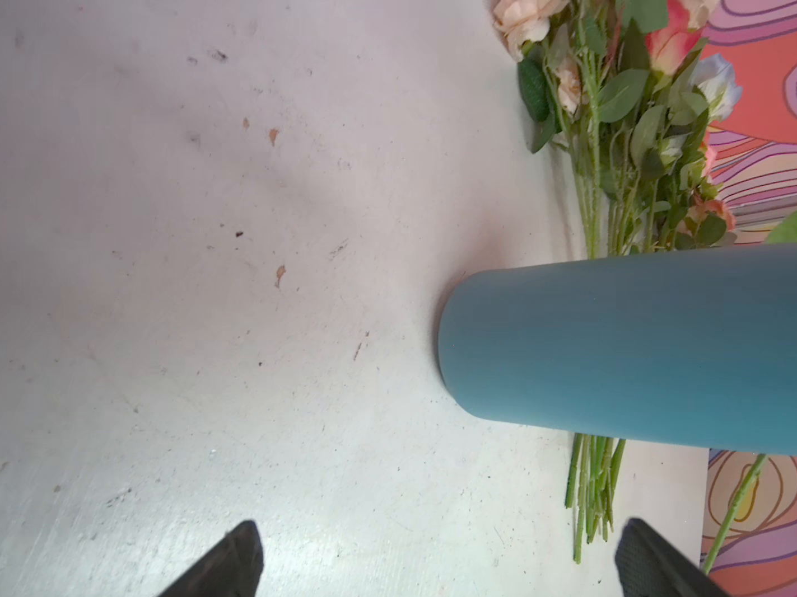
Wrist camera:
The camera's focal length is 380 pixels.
Is the gripper going to be short of the vase even after moving 2 cm in the direction it points?
[A] No
[B] Yes
Answer:
[B]
how much left or right till im lined up with the vase
[A] right 10.2 cm
[B] left 10.2 cm
Answer:
[A]
Where does the vase lie vertically with respect to the gripper's line of approach, according to the wrist camera?
Answer:
Up 1.9 cm.
